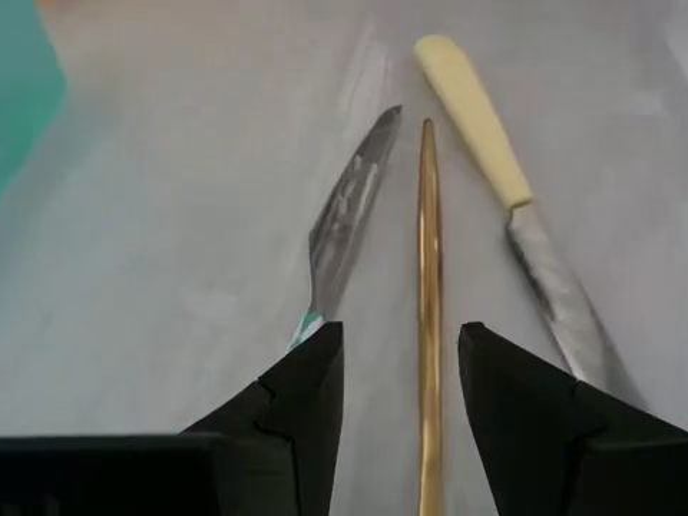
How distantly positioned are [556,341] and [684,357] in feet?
0.124

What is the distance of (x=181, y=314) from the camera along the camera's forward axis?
0.153 m

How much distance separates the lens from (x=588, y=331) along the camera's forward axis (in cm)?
14.2

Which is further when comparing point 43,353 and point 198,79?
point 198,79

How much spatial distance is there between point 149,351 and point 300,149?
0.327 ft

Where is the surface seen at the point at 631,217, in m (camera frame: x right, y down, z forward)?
(0.106, -0.015, 0.168)

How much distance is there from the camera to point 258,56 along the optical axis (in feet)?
0.784

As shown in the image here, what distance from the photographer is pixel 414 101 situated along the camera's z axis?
0.697ft

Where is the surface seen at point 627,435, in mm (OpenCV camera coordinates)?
(35, 22, 56)

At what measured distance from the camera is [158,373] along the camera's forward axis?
141mm

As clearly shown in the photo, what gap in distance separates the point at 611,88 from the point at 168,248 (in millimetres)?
207

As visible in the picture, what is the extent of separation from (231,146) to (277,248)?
6.0 centimetres

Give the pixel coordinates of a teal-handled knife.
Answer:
(351, 215)

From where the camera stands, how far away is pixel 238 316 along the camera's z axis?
0.152 meters

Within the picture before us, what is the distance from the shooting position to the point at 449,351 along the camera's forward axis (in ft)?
0.463

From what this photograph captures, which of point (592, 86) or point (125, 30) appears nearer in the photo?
point (592, 86)

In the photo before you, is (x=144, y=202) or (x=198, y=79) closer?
(x=144, y=202)

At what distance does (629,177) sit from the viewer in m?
0.179

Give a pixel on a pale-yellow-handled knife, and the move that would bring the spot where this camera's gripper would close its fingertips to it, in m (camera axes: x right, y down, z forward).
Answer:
[473, 118], offset (0.040, -0.078, 0.082)
